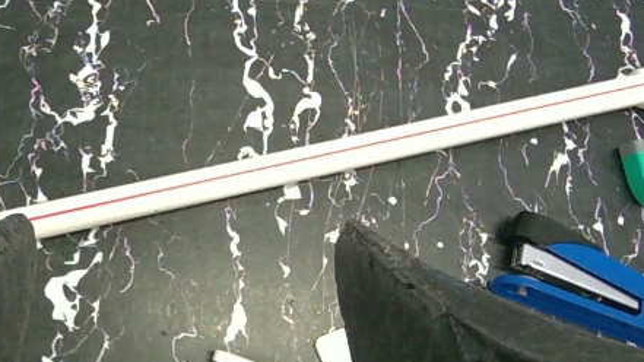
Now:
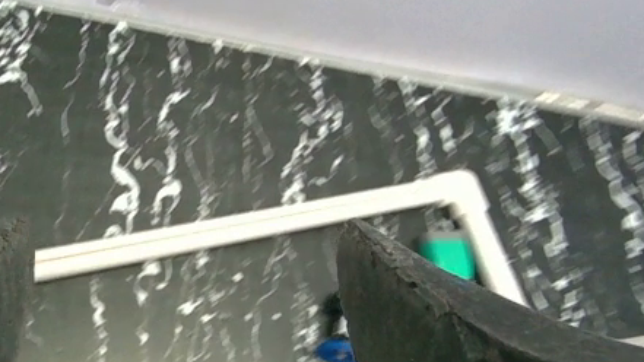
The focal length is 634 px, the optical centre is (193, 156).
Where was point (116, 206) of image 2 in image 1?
[249, 123]
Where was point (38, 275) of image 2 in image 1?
[167, 203]
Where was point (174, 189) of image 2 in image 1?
[315, 101]
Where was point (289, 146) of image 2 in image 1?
[453, 43]
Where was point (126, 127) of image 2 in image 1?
[256, 32]
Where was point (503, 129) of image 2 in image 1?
out of view
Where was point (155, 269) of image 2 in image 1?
[296, 193]
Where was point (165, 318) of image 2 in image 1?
[311, 248]
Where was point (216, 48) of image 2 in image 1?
out of view
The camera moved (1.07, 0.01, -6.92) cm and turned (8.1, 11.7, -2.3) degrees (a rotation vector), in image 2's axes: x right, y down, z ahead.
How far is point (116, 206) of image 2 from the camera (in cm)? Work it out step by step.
Match in image 1: (249, 123)
Lens distortion: small
Corrected for the turn = (249, 123) rotated by (-8.1, -11.7, 2.3) degrees = (118, 213)
Disparity in y = 213 - 206 = 7 px, too small to triangulate
Depth by eye ≈ 56.7 cm
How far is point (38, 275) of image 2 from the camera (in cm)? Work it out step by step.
Match in image 1: (167, 203)
Lens distortion: small
Corrected for the turn = (167, 203) rotated by (-8.1, -11.7, 2.3) degrees = (28, 294)
Disparity in y = 294 - 275 = 19 px
Pixels from centre = 294 - 156 = 138 px
Depth = (focal length · move down - pixels from centre · move ahead) / disparity = (634 · 0.01 - 138 · (-6.92)) / 19 = (6.34 - (-954.96)) / 19 = 961.3 / 19 = 50.6 cm
